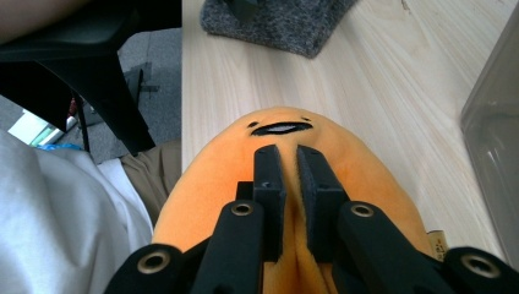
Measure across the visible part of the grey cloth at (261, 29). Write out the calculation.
Real size ~ 15.2 cm
Edge pixels: (205, 29), (333, 29)
Apparent size = 333 - 205 = 128 px
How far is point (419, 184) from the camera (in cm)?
19.5
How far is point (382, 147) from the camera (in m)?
0.215
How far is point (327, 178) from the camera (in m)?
0.074
